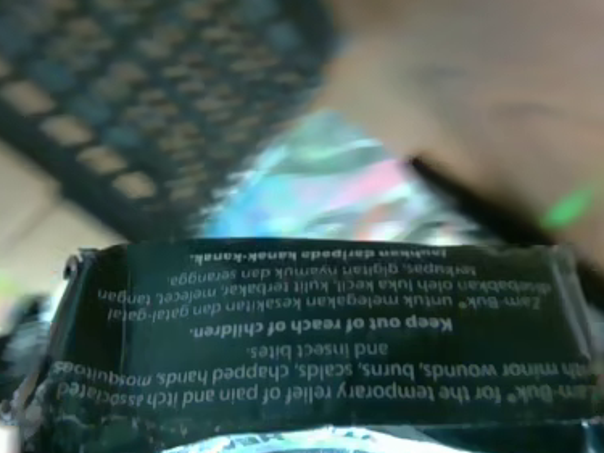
- depth at the small dark box located at column 324, row 340: 64 millimeters
- depth at the surface at column 81, row 39: 388 millimeters
- nearer to lens (the surface at column 145, row 29 / the surface at column 512, row 326): the surface at column 512, row 326
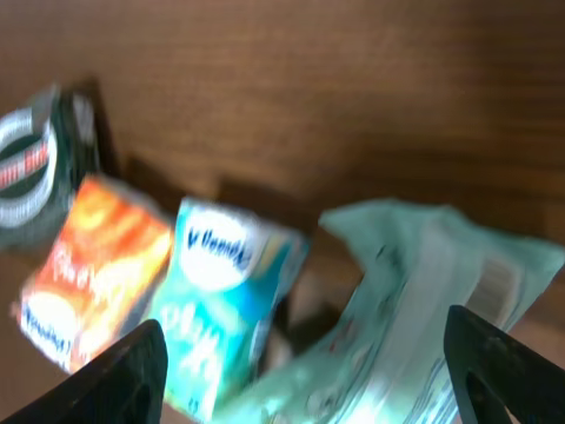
- depth at the mint pouch located at column 429, row 293: 120 millimeters
- depth at the blue packet located at column 221, row 293: 137 millimeters
- nearer to lens (the green tin located at column 24, row 165 / the surface at column 493, row 150): the surface at column 493, row 150
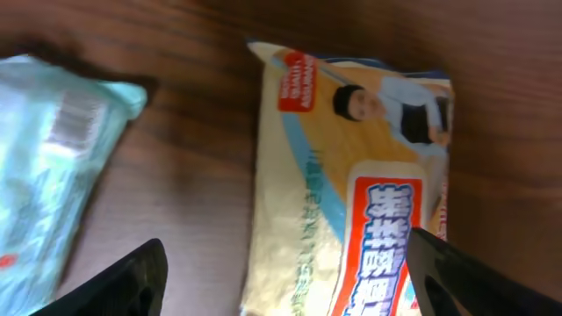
- depth at the light-blue packet located at column 53, row 175: 110 millimeters
- depth at the yellow packet located at column 352, row 193: 132 millimeters
- nearer to lens (the surface at column 129, row 104 / the barcode located at column 75, row 123): the barcode located at column 75, row 123
